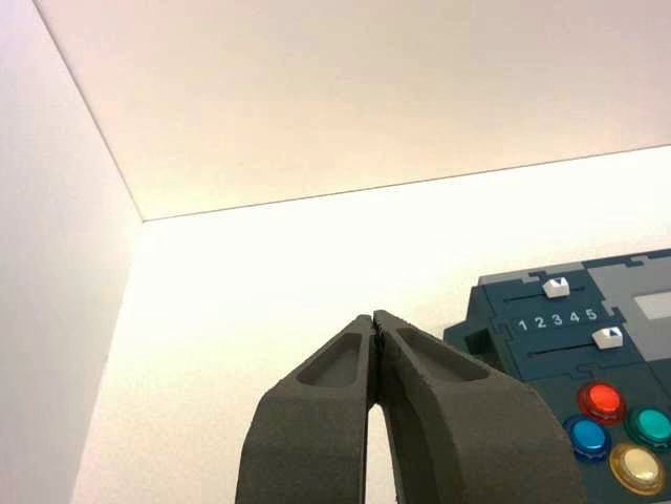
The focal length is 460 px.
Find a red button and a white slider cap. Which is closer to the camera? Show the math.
Red button: pixel (601, 403), depth: about 33.2 cm
White slider cap: pixel (555, 288), depth: about 40.1 cm
Depths: 33.2 < 40.1
Answer: red button
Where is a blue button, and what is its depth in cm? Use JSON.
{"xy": [589, 436], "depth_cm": 31.7}
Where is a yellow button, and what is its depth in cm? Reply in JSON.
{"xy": [639, 471], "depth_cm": 29.9}
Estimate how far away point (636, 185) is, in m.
0.62
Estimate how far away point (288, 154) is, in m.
0.63
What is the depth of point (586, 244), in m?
0.56
